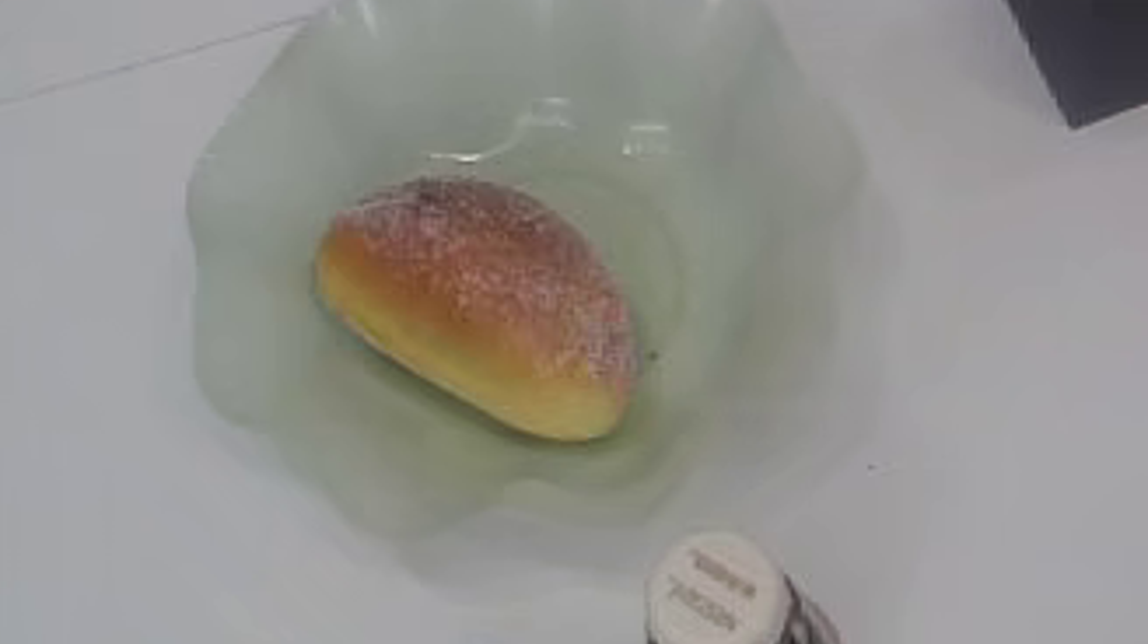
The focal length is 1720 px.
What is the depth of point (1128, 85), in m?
0.608
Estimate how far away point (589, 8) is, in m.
0.602
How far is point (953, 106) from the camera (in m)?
0.628
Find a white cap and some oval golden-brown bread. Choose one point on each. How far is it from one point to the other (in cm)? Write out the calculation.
White cap: at (715, 589), depth ~ 38.4 cm
Oval golden-brown bread: at (456, 274), depth ~ 53.3 cm
Difference in the image plane ~ 11.6 cm
Depth difference = 53.3 - 38.4 = 14.9 cm
Total distance = sqrt(difference in the image plane**2 + depth difference**2) = sqrt(11.6**2 + 14.9**2) = 18.9 cm
